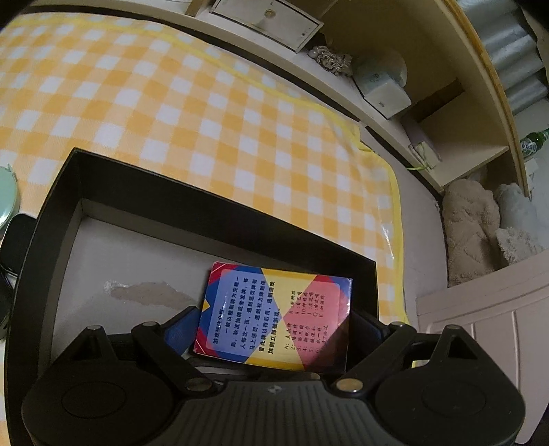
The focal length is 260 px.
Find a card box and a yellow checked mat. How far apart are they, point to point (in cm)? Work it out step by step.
Card box: at (275, 319), depth ≈ 13.7 cm
Yellow checked mat: at (172, 103), depth ≈ 17.9 cm
Difference across the image ≈ 18.4 cm
Depth difference = 17.9 − 13.7 = 4.2 cm
Straight-line distance = √(difference across the image² + depth difference²) = √(18.4² + 4.2²) = 18.9 cm
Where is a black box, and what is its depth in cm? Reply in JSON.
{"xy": [220, 202], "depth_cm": 12.0}
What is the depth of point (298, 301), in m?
0.139
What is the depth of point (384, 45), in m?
0.434
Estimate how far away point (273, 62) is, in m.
0.312
